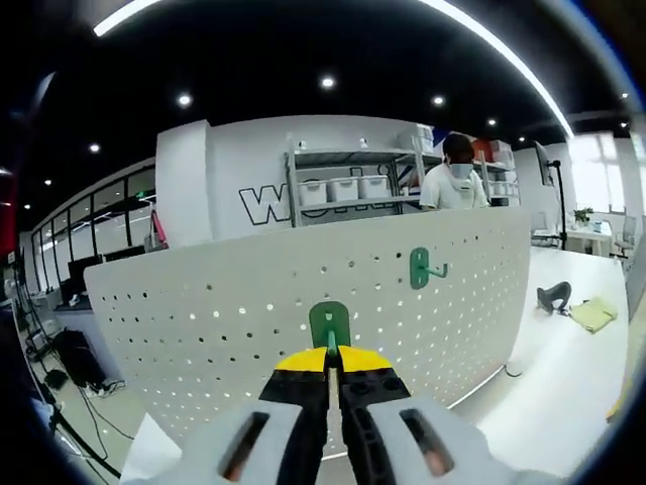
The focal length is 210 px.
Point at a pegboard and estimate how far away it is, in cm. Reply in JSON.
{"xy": [222, 303], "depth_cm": 16.9}
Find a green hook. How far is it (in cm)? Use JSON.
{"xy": [329, 325], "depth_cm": 12.5}
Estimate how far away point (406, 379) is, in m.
0.23
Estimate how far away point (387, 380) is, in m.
0.07
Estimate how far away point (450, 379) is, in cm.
25.9
